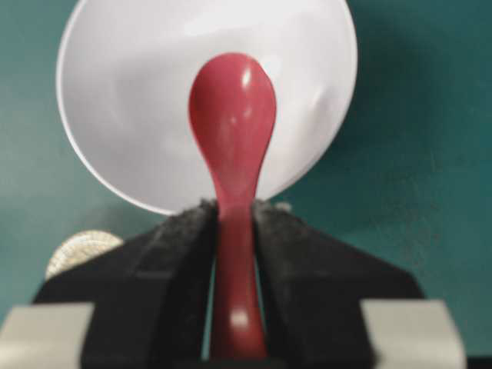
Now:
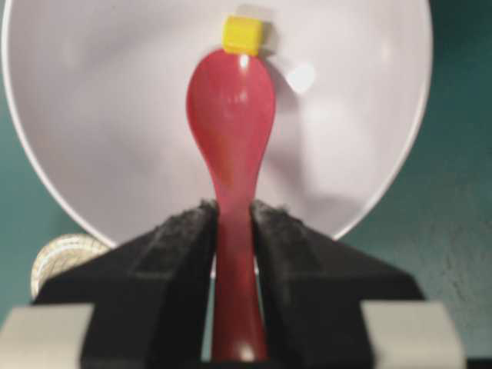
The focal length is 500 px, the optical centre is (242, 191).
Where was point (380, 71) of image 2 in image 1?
[329, 77]
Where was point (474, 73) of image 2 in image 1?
[402, 102]
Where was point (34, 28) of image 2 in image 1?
[84, 64]
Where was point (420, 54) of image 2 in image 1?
[351, 48]
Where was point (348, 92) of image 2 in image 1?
[309, 102]
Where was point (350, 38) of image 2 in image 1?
[308, 69]
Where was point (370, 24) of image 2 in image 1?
[319, 54]
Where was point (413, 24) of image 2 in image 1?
[345, 35]
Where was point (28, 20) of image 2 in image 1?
[81, 58]
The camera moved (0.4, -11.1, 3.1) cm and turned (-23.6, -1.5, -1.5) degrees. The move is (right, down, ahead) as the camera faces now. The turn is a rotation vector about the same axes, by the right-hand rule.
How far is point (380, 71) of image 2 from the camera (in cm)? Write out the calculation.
Same point in image 1: (329, 77)
Lens distortion: small
Corrected for the turn = (329, 77) rotated by (23.6, 1.5, 1.5) degrees = (369, -176)
Disparity in y = -176 - 71 = -247 px
Pixels from centre = -176 - 191 = -367 px
Depth = (focal length · move down - pixels from centre · move ahead) / disparity = (500 · (-11.1) - (-367) · 3.1) / (-247) = (-5550 - (-1137.7)) / (-247) = -4412.3 / (-247) = 17.9 cm
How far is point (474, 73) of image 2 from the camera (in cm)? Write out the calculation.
Same point in image 1: (402, 102)
Lens distortion: small
Corrected for the turn = (402, 102) rotated by (23.6, 1.5, 1.5) degrees = (453, -139)
Disparity in y = -139 - 73 = -212 px
Pixels from centre = -139 - 191 = -330 px
Depth = (focal length · move down - pixels from centre · move ahead) / disparity = (500 · (-11.1) - (-330) · 3.1) / (-212) = (-5550 - (-1023)) / (-212) = -4527 / (-212) = 21.4 cm
